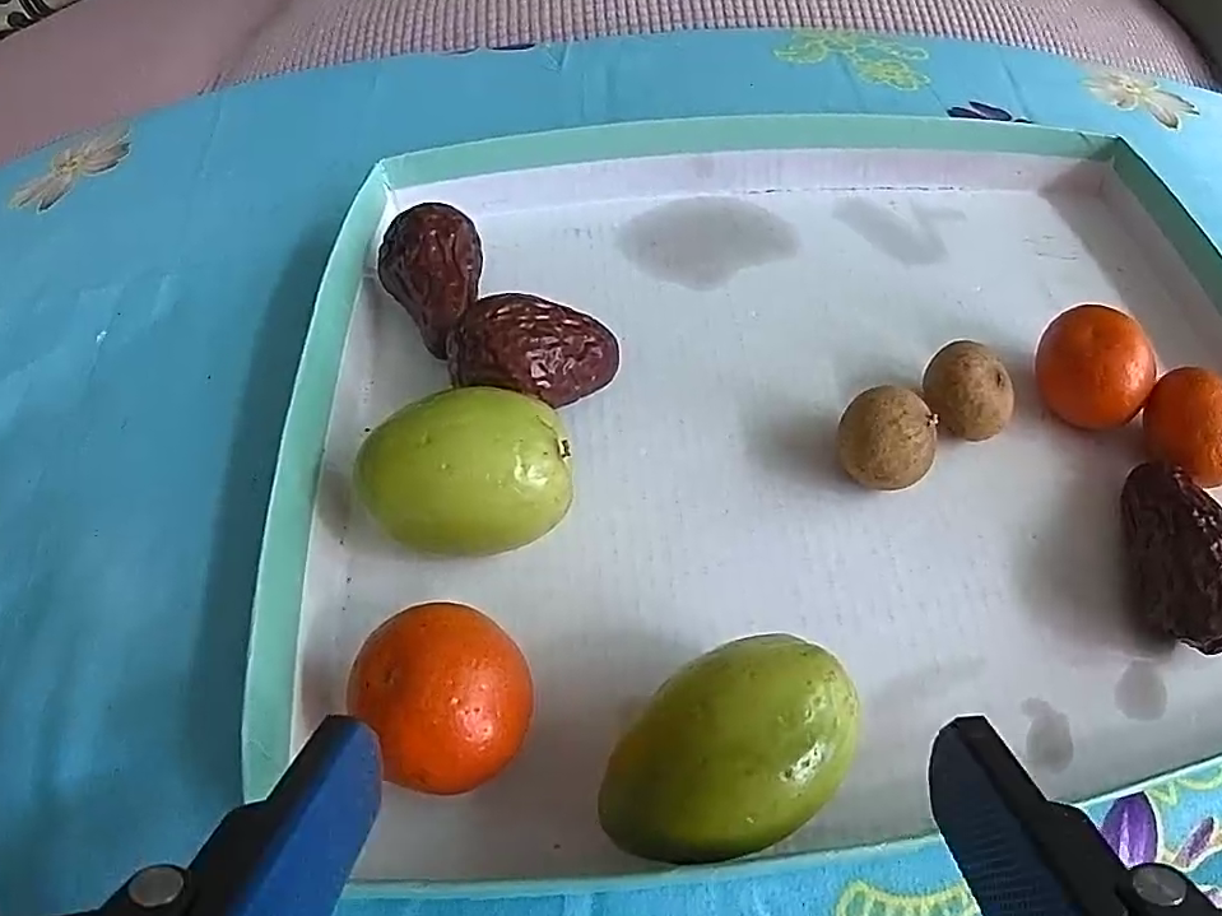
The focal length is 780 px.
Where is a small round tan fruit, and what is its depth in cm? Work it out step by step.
Position in the image: (883, 429)
Endpoints: (886, 386), (886, 489)
Size in pixels = 489 - 386 = 103 px
Physical size: about 2.5 cm
Depth = focal length * physical size / size in pixels = 780 * 2.5 / 103 = 18.9 cm
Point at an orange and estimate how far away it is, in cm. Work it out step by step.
Position in the image: (445, 688)
Endpoints: (397, 613), (488, 778)
Size in pixels = sqrt((488 - 397)^2 + (778 - 613)^2) = 188 px
Physical size: about 3.6 cm
Depth = focal length * physical size / size in pixels = 780 * 3.6 / 188 = 14.9 cm
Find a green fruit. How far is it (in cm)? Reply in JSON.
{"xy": [749, 734], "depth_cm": 12.9}
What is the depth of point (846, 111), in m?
0.30
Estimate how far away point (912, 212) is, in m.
0.26
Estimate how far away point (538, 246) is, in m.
0.25
